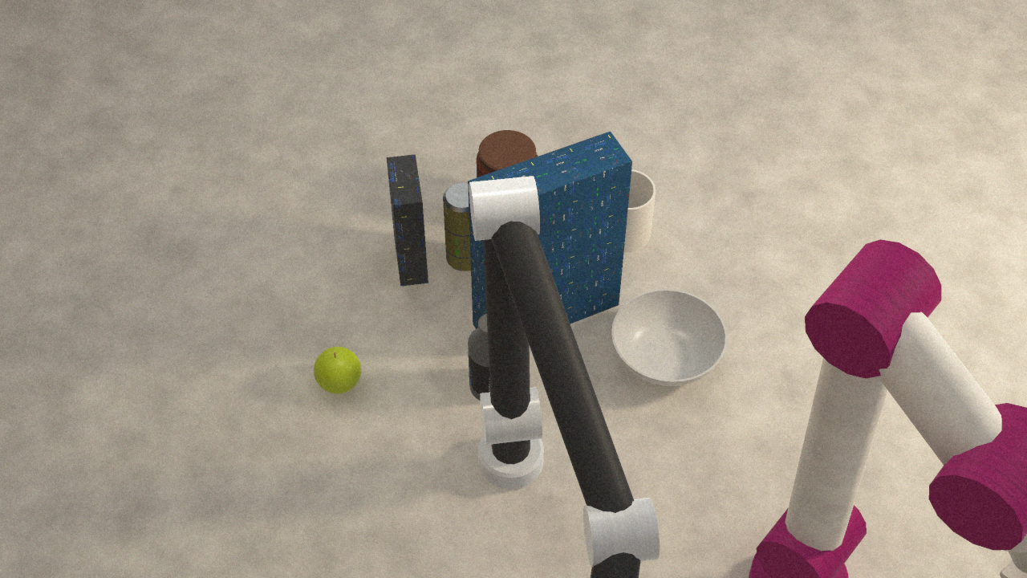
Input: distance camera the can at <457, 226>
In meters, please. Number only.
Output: 1.96
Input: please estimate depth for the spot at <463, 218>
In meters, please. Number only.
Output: 1.95
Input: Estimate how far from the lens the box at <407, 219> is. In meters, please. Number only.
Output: 1.91
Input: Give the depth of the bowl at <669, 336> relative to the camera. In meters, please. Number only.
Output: 1.96
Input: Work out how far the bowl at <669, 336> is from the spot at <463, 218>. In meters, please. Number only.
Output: 0.32
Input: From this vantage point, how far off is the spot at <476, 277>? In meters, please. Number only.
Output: 1.88
